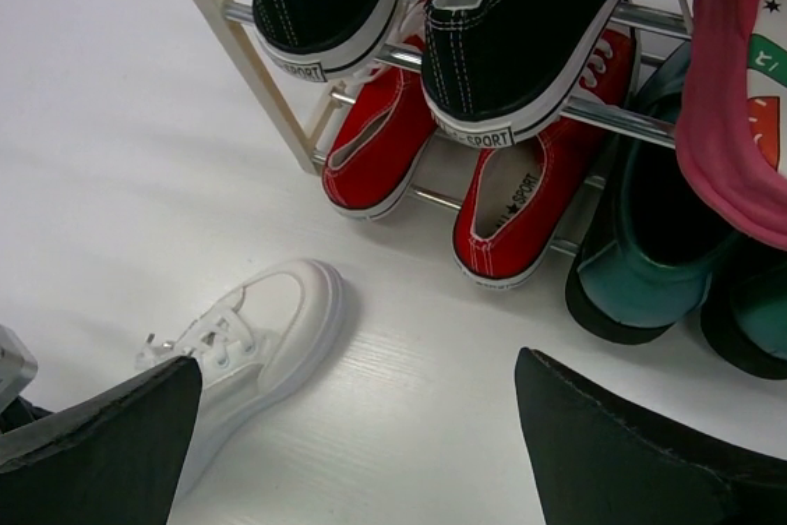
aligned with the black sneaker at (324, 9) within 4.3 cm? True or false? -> true
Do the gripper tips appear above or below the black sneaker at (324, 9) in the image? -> The gripper tips appear below the black sneaker at (324, 9) in the image.
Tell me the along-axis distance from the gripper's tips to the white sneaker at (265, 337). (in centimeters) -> Looks like 15.6 cm.
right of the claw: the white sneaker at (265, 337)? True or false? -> false
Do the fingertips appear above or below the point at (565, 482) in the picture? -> In the picture, the fingertips are above the point at (565, 482).
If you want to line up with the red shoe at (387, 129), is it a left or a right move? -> For the red shoe at (387, 129), it's right.
